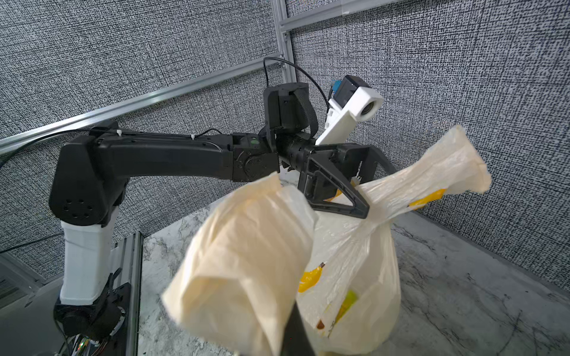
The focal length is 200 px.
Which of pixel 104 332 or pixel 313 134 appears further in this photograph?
pixel 104 332

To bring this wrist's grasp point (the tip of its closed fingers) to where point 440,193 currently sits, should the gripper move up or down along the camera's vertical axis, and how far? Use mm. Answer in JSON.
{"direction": "up", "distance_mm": 32}

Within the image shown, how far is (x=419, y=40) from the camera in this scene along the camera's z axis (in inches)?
15.98

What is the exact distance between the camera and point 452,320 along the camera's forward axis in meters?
0.357

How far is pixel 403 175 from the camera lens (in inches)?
8.11

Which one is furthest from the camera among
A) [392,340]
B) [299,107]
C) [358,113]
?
[392,340]

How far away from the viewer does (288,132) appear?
0.296 m

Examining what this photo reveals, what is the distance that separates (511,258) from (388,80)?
0.445 m

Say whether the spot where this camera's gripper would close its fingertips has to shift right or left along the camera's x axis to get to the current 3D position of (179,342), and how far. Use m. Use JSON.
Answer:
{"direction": "left", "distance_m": 0.214}

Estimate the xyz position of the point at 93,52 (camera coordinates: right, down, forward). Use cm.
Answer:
(-49.8, -30.4, 53.5)

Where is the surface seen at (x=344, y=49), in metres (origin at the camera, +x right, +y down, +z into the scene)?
(0.189, -0.333, 0.570)

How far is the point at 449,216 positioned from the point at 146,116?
2.981 feet

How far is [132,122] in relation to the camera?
2.089 feet

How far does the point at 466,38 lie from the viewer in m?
0.345

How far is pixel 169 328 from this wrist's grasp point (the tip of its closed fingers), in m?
0.522

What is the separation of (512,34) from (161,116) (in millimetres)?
833

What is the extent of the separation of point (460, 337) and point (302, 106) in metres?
0.447

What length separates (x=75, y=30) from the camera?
0.506 metres

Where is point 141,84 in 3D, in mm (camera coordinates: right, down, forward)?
(-418, -252, 607)

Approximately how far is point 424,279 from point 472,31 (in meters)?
0.441

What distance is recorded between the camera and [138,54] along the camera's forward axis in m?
0.578

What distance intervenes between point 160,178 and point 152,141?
0.533 metres

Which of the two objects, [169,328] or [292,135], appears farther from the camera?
[169,328]

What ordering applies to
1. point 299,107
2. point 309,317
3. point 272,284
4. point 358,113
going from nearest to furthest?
point 272,284 → point 309,317 → point 358,113 → point 299,107

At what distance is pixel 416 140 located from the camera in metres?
0.495

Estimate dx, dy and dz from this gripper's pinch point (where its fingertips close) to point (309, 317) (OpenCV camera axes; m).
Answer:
(0.032, 0.088, 0.110)

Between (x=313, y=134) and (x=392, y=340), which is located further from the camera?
(x=392, y=340)
